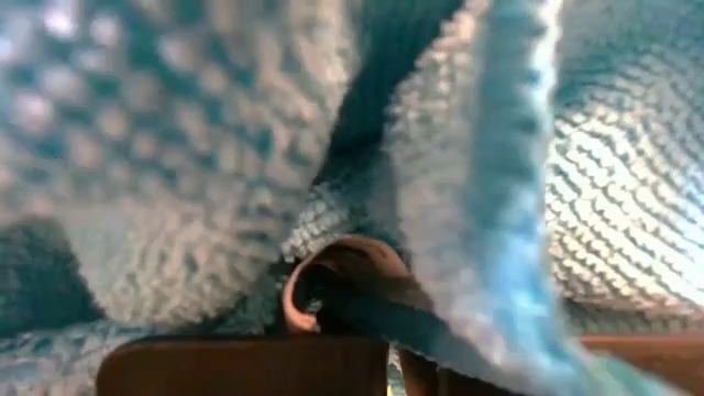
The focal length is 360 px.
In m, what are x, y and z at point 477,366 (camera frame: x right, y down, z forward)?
(0.015, 0.022, 0.046)

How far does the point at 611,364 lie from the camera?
0.114ft

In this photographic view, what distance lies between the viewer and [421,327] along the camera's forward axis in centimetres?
6.2

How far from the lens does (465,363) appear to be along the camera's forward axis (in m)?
0.050

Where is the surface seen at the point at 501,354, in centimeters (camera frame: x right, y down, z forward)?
(1.7, 1.8, 4.2)

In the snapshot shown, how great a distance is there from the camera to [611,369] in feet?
0.114

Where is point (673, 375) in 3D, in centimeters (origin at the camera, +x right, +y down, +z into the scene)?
(3.2, 1.8, 3.6)

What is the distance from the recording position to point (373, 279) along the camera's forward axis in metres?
0.080

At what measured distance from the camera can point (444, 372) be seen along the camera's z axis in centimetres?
5.7

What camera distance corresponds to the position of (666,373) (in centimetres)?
3.6

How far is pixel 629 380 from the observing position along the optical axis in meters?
0.035

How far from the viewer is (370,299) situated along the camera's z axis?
0.070 metres
